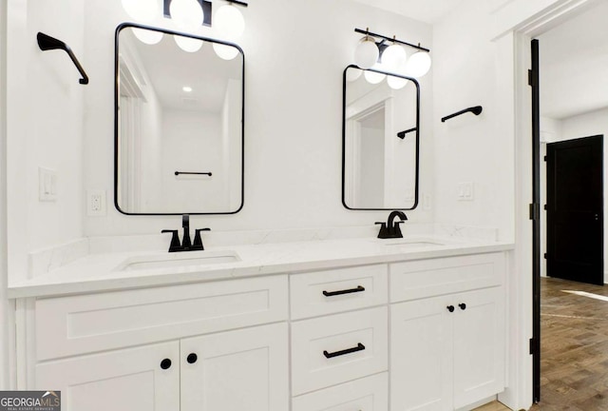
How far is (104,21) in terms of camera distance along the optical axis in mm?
1438

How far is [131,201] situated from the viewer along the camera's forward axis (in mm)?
1475

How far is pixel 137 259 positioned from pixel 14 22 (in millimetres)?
911

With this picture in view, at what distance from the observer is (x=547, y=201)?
455 centimetres

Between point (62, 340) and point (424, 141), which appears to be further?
point (424, 141)

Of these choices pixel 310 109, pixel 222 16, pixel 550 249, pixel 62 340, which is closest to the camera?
pixel 62 340

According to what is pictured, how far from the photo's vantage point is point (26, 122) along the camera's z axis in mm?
910

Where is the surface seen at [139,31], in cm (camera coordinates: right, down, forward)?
(-80, -85, 148)

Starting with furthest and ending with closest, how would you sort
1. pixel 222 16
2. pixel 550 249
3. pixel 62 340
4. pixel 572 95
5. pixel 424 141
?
pixel 550 249 > pixel 572 95 > pixel 424 141 > pixel 222 16 > pixel 62 340

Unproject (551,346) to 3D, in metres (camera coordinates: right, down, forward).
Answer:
(1.89, 1.08, 2.31)

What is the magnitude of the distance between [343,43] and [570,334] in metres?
2.94

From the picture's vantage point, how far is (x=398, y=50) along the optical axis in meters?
1.93

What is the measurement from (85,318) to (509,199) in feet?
6.31

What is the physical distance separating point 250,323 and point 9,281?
0.70 metres

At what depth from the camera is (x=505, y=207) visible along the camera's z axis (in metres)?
1.63

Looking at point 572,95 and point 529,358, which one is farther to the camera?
point 572,95

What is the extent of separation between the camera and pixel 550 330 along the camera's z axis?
2.60 metres

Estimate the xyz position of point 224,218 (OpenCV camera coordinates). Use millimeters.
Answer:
(-429, 69, 1635)

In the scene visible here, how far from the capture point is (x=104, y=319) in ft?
3.03

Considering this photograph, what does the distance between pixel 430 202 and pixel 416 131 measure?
505mm

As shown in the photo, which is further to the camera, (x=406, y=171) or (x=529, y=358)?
(x=406, y=171)

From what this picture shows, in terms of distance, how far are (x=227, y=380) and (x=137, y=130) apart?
1.20m

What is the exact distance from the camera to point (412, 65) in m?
1.99
